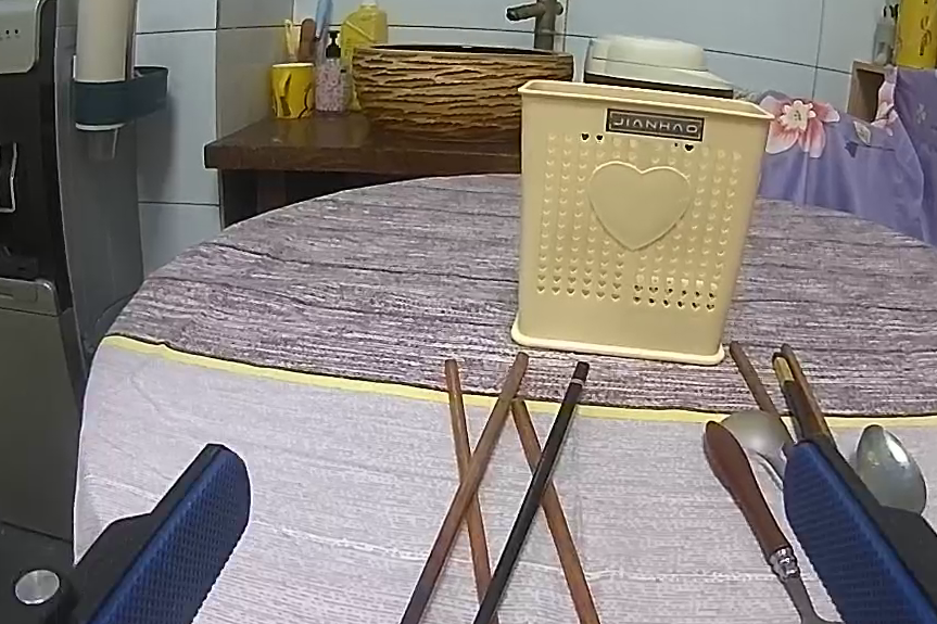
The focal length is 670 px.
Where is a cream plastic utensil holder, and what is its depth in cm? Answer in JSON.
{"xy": [637, 186], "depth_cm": 36.3}
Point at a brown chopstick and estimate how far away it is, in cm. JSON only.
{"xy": [523, 420], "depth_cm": 32.4}
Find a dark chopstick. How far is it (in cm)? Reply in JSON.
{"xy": [578, 386], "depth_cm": 33.9}
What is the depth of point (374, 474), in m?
0.281
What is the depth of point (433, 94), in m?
0.990
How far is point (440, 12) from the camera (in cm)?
134.7
